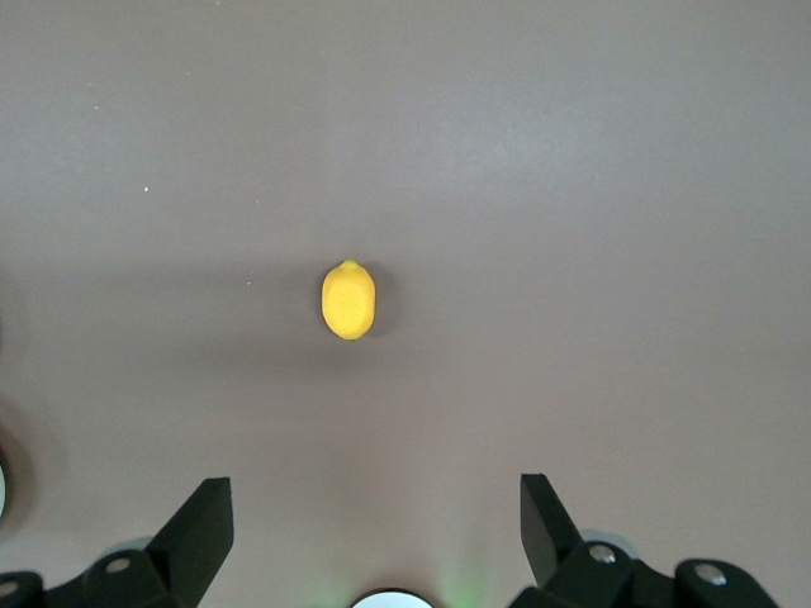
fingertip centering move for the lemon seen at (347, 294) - left by 5.2 cm, up by 2.8 cm
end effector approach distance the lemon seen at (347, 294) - 38.3 cm
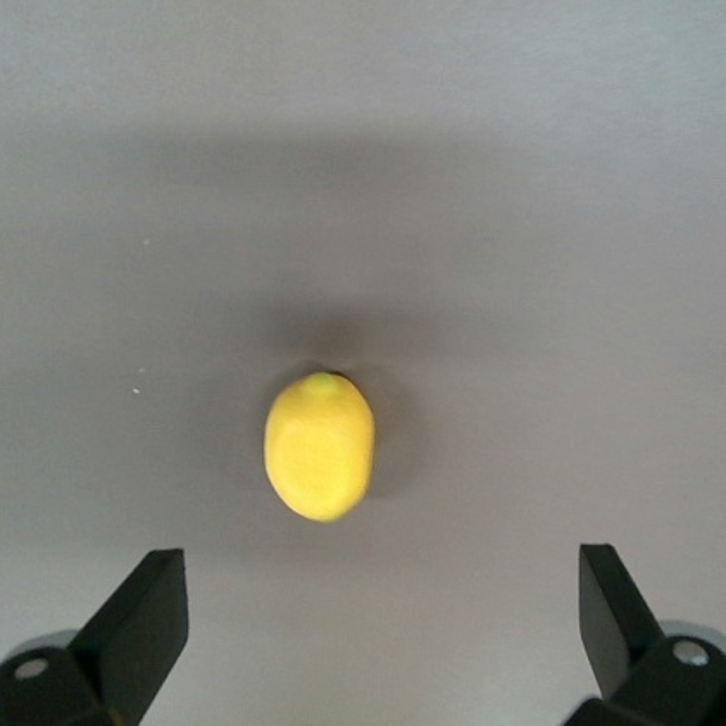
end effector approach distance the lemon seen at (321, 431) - 20.2 cm
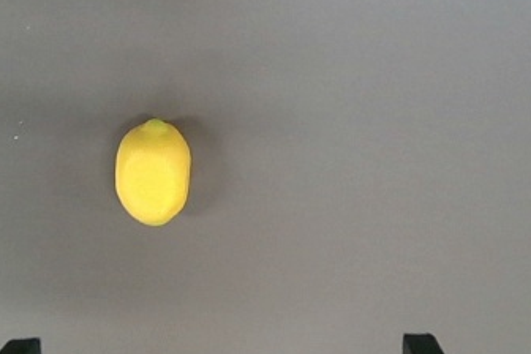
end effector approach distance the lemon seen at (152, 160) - 32.3 cm
